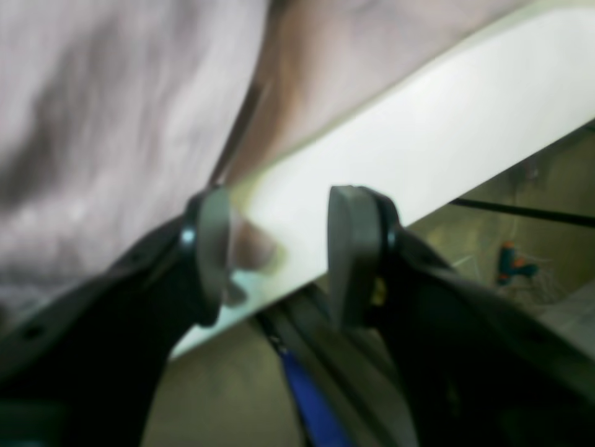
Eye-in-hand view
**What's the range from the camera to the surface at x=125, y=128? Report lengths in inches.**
5.7 in.

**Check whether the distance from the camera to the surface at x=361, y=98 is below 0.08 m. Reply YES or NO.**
NO.

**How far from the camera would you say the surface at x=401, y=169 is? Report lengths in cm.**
19.4 cm.

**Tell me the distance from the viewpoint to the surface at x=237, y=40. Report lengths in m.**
0.140 m.

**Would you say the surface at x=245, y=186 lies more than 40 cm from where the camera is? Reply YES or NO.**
NO.

